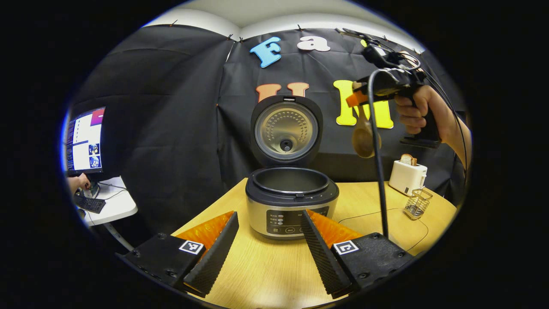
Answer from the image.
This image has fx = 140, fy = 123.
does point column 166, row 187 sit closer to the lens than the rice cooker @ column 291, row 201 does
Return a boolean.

False

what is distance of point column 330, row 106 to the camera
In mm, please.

It's about 603 millimeters away.

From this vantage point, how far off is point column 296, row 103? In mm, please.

Looks like 338 millimeters.

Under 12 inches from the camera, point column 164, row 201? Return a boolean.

False

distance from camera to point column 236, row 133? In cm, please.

Depth: 76.8 centimeters.

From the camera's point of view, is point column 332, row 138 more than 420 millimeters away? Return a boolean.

True

